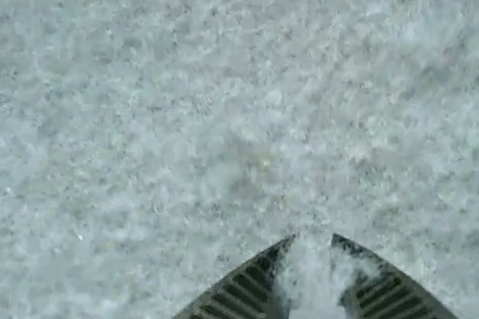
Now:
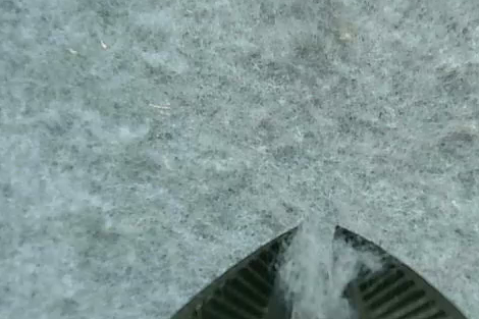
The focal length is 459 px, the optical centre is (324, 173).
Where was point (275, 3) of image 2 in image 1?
[204, 157]
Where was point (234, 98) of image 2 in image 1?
[192, 245]
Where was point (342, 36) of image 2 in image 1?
[263, 163]
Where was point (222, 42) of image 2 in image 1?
[171, 203]
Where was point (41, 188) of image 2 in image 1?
out of view
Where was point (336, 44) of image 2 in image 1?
[260, 171]
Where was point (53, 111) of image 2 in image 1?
[53, 307]
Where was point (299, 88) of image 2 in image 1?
[241, 218]
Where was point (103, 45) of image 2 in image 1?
[80, 239]
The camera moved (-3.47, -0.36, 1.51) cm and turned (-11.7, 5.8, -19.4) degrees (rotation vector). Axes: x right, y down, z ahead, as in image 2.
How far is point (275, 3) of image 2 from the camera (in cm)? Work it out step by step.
Same point in image 1: (204, 157)
Lens distortion: small
Without the rotation = (204, 157) rotated by (11.7, -5.8, 19.4) degrees = (178, 10)
Shift in x = 178 - 275 = -97 px
Pixels from centre = 178 - 324 = -146 px
Depth = (focal length · move right - pixels from centre · move ahead) / shift = (459 · (-3.47) - (-146) · 1.51) / (-97) = (-1592.73 - (-220.46)) / (-97) = -1372.27 / (-97) = 14.1 cm
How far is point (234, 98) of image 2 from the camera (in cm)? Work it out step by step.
Same point in image 1: (192, 245)
Lens distortion: small
Without the rotation = (192, 245) rotated by (11.7, -5.8, 19.4) degrees = (140, 96)
Shift in x = 140 - 234 = -94 px
Pixels from centre = 140 - 324 = -184 px
Depth = (focal length · move right - pixels from centre · move ahead) / shift = (459 · (-3.47) - (-184) · 1.51) / (-94) = (-1592.73 - (-277.84)) / (-94) = -1314.89 / (-94) = 14.0 cm
